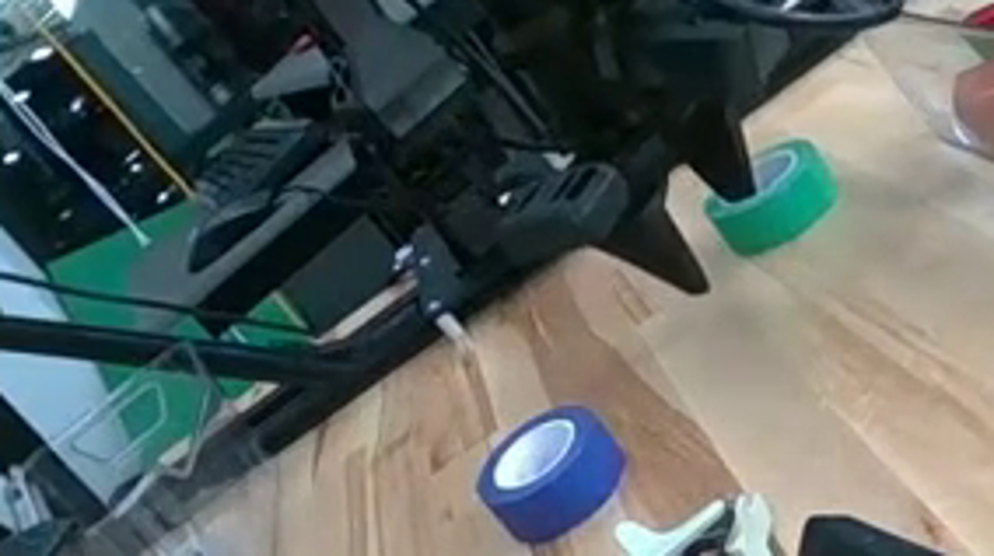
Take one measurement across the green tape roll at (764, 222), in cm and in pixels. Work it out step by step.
Physical span: about 6.1 cm
Opposite edges: (724, 240), (825, 159)
Span in the image = sqrt((825 - 724)^2 + (240 - 159)^2) = 129 px
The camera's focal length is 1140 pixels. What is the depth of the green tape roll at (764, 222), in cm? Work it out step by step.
Depth = focal length * physical span / span in the image = 1140 * 6.1 / 129 = 53.9 cm
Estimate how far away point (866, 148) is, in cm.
57.8
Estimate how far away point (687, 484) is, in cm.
45.1
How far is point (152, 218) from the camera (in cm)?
369.0
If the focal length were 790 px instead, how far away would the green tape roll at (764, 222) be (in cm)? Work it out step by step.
Depth = focal length * physical span / span in the image = 790 * 6.1 / 129 = 37.4 cm
